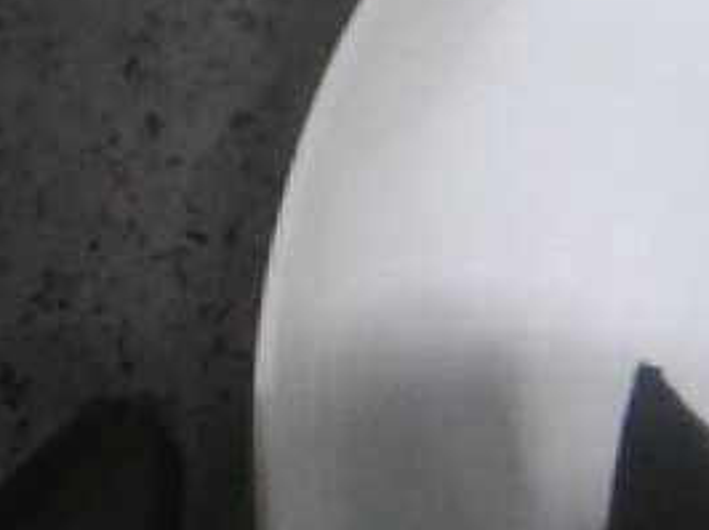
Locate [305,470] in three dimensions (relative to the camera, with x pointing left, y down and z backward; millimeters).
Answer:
(5, 22, -141)

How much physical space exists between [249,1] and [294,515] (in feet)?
0.20

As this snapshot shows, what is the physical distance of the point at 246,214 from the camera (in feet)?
0.49

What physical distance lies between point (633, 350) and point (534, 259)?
1.7cm

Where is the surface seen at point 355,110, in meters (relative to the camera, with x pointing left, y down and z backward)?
(0.000, -0.017, -0.144)

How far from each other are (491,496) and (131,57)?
0.07 metres

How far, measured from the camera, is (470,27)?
6.06 inches

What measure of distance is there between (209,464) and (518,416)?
3.7 cm

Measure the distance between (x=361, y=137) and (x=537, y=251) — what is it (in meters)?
0.03

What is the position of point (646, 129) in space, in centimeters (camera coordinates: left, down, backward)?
(-3.7, -1.7, -16.6)

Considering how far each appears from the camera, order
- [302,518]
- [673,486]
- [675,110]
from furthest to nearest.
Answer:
[675,110]
[302,518]
[673,486]

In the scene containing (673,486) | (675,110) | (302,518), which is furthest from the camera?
(675,110)

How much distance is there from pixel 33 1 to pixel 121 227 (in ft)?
0.09

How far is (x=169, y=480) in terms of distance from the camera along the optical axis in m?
0.13

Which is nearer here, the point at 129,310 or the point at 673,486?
the point at 673,486

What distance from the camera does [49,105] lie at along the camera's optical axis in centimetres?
14.5

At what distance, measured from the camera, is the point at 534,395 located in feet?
0.51

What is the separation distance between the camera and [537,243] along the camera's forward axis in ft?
0.52

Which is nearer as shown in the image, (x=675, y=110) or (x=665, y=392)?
(x=665, y=392)

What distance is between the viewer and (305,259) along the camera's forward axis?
0.14 m

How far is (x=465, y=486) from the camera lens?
15.2cm

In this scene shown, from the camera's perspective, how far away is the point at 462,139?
155mm
